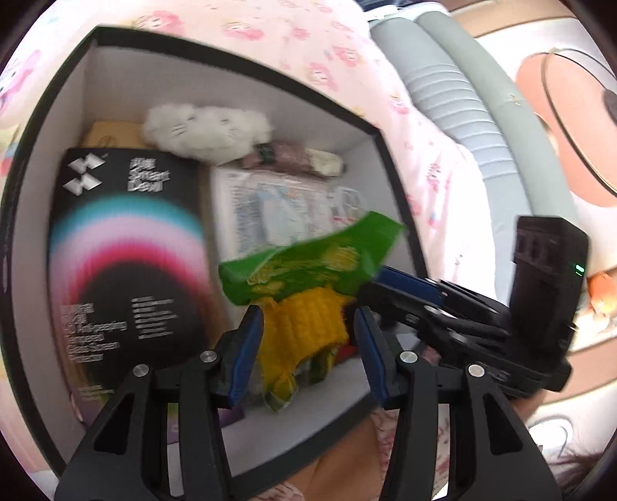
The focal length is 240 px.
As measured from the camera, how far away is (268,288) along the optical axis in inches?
5.56

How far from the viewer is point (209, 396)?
0.06 m

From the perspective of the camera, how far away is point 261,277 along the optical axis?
0.443 feet

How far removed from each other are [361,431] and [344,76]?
2.078 ft

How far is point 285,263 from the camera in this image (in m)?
0.14

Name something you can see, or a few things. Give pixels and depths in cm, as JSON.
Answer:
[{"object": "black Smart Devil carton", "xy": [123, 254], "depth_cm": 11.1}]

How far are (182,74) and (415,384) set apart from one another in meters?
0.20

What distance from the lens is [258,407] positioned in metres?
0.14

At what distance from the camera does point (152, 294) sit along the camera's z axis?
118mm

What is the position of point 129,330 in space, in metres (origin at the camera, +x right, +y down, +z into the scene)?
(-0.102, 0.045, 0.103)

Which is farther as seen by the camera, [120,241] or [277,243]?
[277,243]

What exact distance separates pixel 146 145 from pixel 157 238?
0.09 m

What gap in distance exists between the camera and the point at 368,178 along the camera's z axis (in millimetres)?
272

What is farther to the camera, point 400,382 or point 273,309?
point 273,309

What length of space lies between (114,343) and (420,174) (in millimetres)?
538

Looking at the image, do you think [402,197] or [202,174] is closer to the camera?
[202,174]

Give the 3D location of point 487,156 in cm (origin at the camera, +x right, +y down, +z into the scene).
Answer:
(60.5, -31.7, 57.8)

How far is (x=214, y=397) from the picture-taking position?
64 mm
